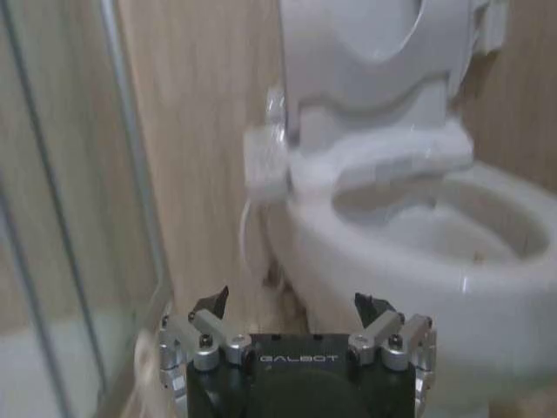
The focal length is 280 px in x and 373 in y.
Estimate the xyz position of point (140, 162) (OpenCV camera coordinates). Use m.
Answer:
(-0.420, -0.115, 0.844)

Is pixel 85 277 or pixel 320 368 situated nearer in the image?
pixel 320 368

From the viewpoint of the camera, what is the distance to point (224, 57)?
83.2cm

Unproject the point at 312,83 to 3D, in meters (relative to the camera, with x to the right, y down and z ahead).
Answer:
(0.059, -0.187, 0.539)

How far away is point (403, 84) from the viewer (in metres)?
0.549

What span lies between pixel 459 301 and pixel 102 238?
2.537ft

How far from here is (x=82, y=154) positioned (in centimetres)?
64.3

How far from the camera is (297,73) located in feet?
1.757

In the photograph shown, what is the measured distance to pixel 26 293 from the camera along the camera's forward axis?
45.5 cm

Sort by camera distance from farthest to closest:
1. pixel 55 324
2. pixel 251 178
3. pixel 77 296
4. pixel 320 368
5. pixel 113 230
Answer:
pixel 113 230 → pixel 77 296 → pixel 55 324 → pixel 251 178 → pixel 320 368

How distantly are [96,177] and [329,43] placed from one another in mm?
603

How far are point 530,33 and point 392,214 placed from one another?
61.4 cm

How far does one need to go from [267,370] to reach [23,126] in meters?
0.565

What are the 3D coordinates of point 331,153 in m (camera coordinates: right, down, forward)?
(0.100, -0.090, 0.569)

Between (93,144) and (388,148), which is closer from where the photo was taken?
(388,148)

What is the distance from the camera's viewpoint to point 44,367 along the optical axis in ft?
1.583

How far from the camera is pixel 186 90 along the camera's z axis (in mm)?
832

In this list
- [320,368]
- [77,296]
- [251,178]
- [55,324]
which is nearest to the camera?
[320,368]

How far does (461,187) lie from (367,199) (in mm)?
168

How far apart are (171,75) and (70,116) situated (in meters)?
0.297

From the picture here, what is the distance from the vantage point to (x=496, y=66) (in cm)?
85.7

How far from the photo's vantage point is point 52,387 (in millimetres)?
495

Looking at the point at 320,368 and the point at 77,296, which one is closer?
the point at 320,368
